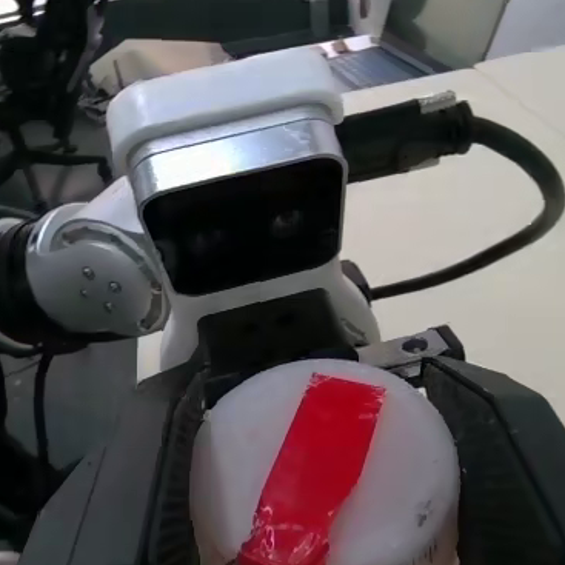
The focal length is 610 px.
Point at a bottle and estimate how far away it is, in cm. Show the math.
Location: (327, 465)
Endpoints: (200, 558), (456, 516)
Span in the image = sqrt((456 - 200)^2 + (558 - 516)^2) = 259 px
Actual span: about 3.4 cm
Distance = focal length * actual span / span in the image = 610 * 3.4 / 259 = 8.0 cm
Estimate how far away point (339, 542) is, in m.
0.072
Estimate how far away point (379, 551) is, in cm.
7.1
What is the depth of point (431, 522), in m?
0.075
